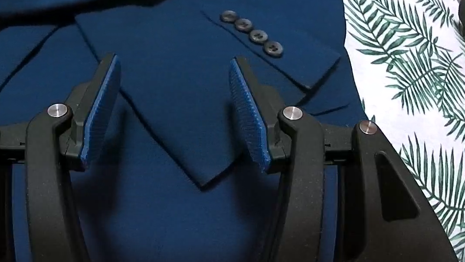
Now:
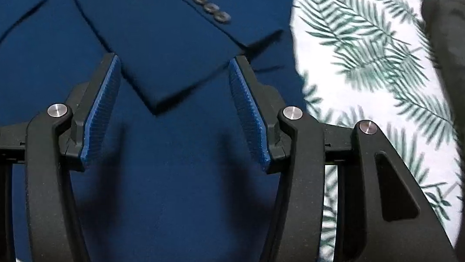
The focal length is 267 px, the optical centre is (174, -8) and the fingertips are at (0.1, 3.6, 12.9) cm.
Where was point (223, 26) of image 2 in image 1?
[274, 61]
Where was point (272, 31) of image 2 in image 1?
[332, 63]
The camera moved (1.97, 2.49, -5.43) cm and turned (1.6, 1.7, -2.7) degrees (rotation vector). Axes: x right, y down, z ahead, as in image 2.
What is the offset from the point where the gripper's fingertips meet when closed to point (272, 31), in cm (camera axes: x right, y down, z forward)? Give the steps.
Match in image 1: (332, 63)
Lens distortion: too large to triangulate
Depth by eye ~ 21.5 cm
Right of the camera ~ 8.3 cm
Down from the camera ~ 3.3 cm
From the fingertips = (right, down, depth) - fingertips = (8.3, 3.3, 21.5) - (0.1, 3.6, 12.9) = (8.2, -0.3, 8.6) cm
Between the fingers? no
